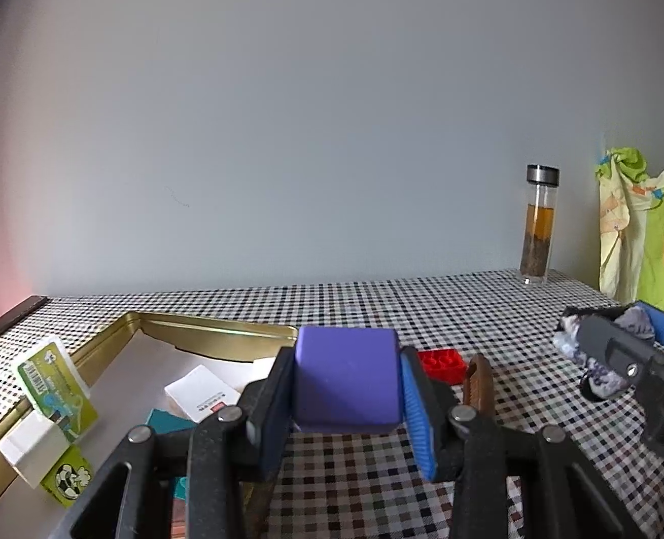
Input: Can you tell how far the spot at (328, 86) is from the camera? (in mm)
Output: 414
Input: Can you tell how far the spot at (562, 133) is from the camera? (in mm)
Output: 467
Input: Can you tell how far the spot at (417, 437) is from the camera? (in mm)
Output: 80
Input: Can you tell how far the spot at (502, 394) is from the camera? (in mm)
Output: 230
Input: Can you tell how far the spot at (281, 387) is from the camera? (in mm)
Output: 93
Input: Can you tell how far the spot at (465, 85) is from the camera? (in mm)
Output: 428
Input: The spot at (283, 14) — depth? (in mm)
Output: 364
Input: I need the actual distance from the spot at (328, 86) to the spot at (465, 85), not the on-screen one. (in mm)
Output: 236
